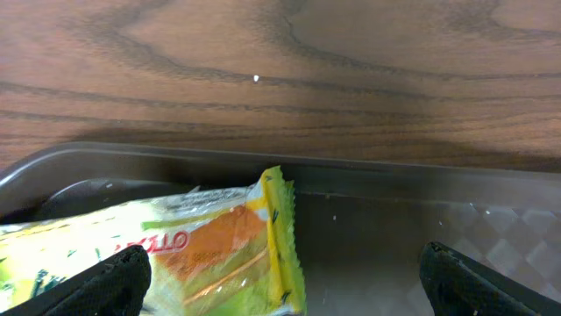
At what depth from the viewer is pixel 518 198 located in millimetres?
132

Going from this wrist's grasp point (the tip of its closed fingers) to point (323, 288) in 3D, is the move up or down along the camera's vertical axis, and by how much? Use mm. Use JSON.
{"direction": "down", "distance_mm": 23}

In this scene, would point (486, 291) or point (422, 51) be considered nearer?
point (486, 291)

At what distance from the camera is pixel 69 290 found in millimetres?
66

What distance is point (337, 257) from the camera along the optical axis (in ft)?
0.42

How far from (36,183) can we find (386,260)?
161 mm

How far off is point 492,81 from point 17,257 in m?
0.23

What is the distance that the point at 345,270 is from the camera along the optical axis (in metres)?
0.13

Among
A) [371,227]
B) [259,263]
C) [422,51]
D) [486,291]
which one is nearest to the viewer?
[486,291]

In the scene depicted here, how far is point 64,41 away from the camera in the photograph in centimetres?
15.4

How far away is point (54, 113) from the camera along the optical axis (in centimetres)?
14.5

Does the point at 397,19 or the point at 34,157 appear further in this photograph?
the point at 397,19

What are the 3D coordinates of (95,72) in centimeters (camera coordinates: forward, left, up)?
(15.0, 9.9, 4.6)

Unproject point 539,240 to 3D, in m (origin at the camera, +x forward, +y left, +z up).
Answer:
(0.128, -0.117, -0.037)

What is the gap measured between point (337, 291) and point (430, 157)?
0.254ft

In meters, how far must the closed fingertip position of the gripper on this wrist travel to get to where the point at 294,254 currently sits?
0.01

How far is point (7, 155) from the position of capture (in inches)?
5.49

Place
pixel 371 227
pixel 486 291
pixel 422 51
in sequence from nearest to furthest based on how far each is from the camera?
pixel 486 291, pixel 371 227, pixel 422 51

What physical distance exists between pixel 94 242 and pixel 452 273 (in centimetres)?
12.9

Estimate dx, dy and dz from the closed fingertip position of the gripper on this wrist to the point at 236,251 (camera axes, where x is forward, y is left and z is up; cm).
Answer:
(1.6, 1.7, -0.3)

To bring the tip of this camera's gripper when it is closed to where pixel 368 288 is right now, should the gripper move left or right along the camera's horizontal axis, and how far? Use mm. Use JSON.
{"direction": "right", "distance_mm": 39}

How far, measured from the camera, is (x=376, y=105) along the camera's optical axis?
0.14m

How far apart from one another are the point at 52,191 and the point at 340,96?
0.14 meters

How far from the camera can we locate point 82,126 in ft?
0.47

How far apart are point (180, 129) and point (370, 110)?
9.6 centimetres

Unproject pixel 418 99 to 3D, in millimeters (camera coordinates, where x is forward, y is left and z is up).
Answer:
(145, -69, 30)
